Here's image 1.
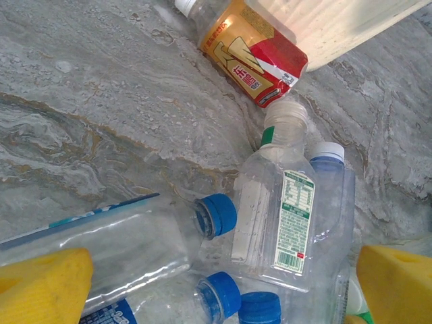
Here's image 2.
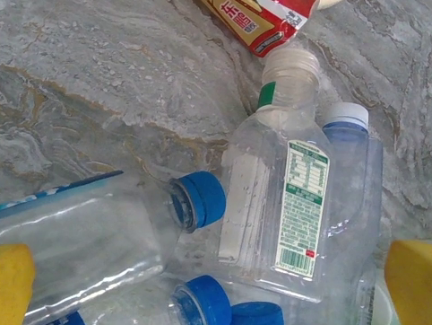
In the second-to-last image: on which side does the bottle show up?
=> left
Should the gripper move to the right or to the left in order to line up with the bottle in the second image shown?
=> left
